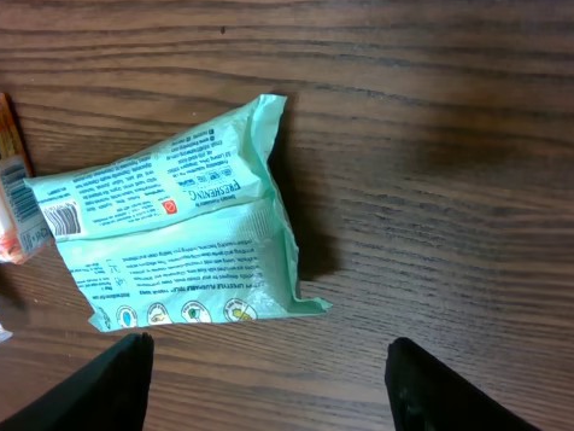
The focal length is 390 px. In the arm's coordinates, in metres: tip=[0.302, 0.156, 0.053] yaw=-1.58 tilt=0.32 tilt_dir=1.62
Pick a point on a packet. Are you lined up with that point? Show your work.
Packet: at (169, 220)
Spot straight below the gripper: (323, 238)
Gap right in the picture ~ -0.054 m
Gap up in the picture ~ 0.008 m
Picture right, in the arm's axes = (cos(yaw), sin(yaw)) = (cos(-1.58), sin(-1.58)) = (-0.009, -1.000)
Picture up, in the arm's axes = (-sin(yaw), cos(yaw)) = (1.000, -0.009)
Move = gap right * picture right + gap up * picture up = -0.054 * (-0.009, -1.000) + 0.008 * (1.000, -0.009) = (0.008, 0.054) m
Target = tip + move = (0.302, 0.156) + (0.008, 0.054) = (0.310, 0.210) m
Length of the move = sqrt(0.008**2 + 0.054**2) = 0.055 m
Lined up (within 0.02 m)? 0.055 >= 0.02, so no
